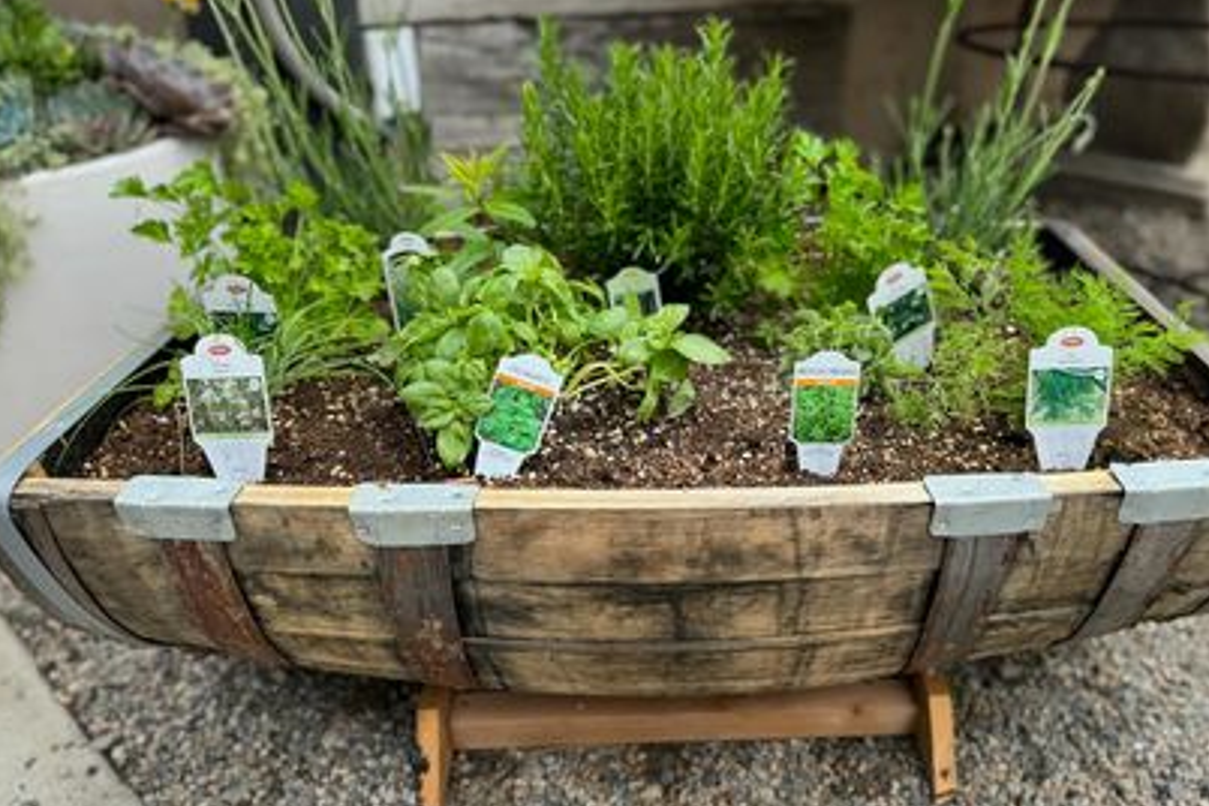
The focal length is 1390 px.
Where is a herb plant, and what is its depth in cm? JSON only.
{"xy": [666, 166], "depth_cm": 116.5}
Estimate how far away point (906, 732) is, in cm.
119.2
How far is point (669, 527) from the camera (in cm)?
94.6
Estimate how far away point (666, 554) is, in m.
0.955
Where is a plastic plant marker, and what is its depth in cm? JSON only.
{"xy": [230, 407], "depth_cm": 101.5}
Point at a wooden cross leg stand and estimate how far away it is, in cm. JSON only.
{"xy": [684, 723], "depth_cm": 114.7}
